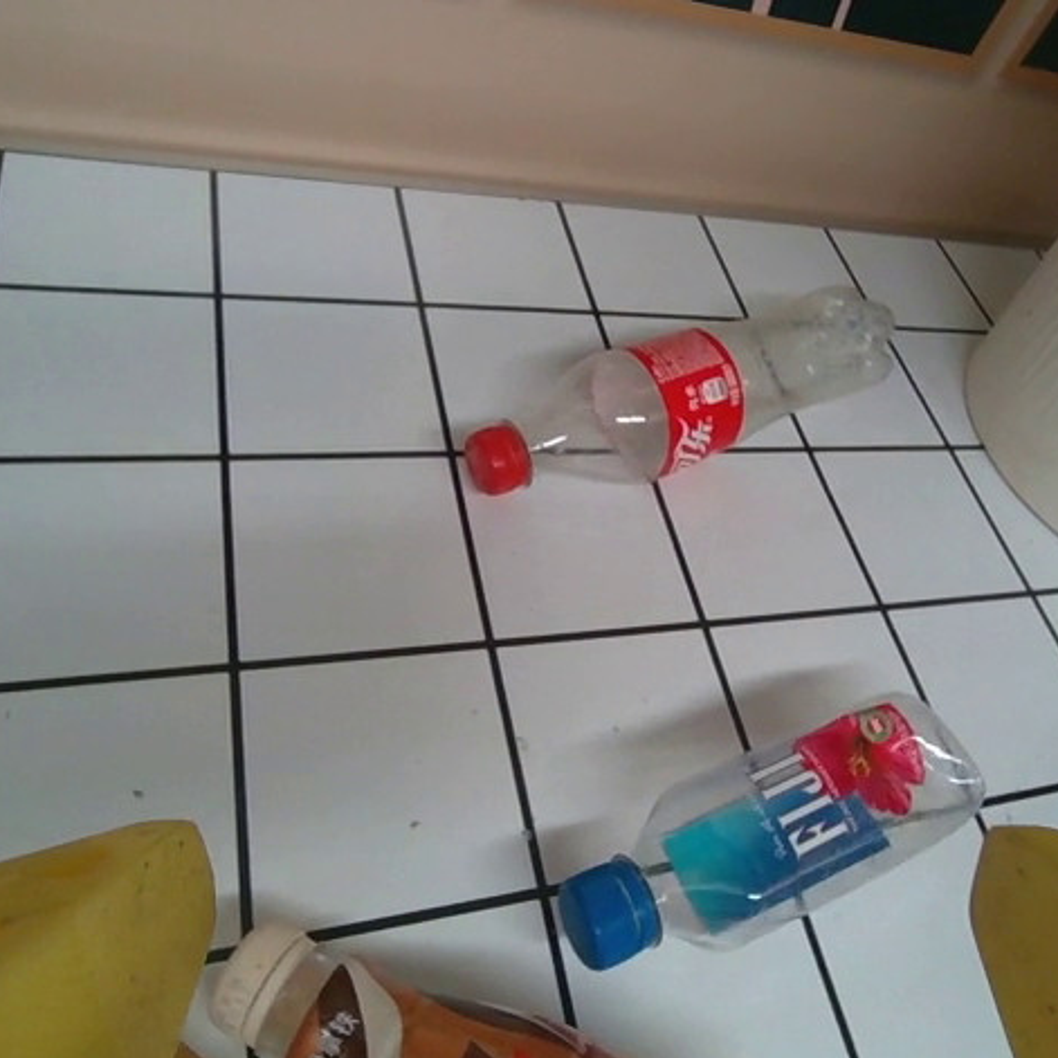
[request] Which side should I shove the blue-capped bottle located at (767, 836) from, left or right, so it slides out of the frame across the closer side edge?
[reply] left
[request] Is the blue-capped bottle located at (767, 836) more or less of a hazard to an arm working on the right side of the view than to one on the left?
[reply] more
